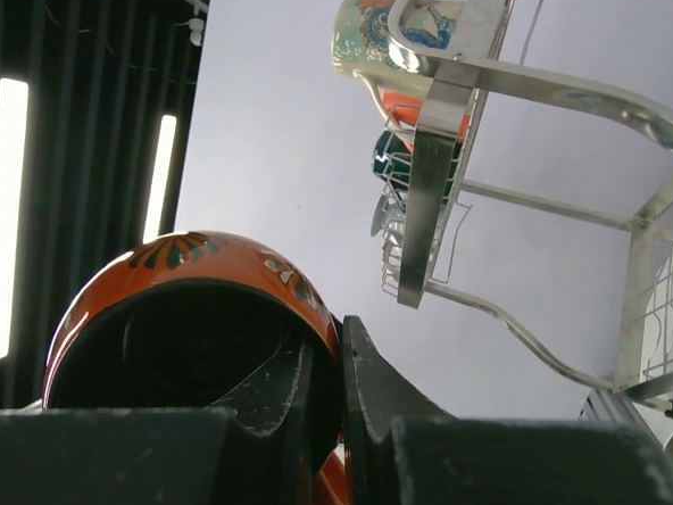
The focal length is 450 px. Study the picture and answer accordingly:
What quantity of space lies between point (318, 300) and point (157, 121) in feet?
8.110

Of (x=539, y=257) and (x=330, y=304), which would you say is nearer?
(x=539, y=257)

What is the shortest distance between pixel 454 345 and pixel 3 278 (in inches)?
66.25

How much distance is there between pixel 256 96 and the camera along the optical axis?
88.0 centimetres

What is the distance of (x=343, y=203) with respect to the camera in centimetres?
87.1

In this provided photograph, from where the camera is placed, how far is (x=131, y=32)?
196.3 cm

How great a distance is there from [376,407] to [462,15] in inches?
13.15

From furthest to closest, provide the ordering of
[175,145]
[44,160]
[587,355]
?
[175,145] > [44,160] > [587,355]

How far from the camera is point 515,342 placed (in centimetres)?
83.1

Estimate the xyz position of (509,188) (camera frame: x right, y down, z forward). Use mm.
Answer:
(308, -114, 786)

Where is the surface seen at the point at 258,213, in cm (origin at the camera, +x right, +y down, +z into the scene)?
(-16.0, -8.0, 92.3)

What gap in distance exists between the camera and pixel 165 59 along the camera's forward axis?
2228 mm

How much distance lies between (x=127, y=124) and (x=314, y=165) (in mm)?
1712

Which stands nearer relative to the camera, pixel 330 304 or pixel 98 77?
pixel 330 304

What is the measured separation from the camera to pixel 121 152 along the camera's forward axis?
2.231 m

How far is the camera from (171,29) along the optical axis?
2.217 metres

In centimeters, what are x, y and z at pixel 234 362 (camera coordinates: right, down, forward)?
(-3.3, 3.6, 14.4)

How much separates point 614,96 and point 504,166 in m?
0.524

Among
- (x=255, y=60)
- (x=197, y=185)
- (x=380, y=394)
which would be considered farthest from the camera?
(x=197, y=185)

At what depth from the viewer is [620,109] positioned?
279 millimetres

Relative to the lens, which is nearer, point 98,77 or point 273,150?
point 273,150

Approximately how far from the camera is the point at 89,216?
2.133 metres

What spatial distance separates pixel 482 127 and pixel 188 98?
211.0cm
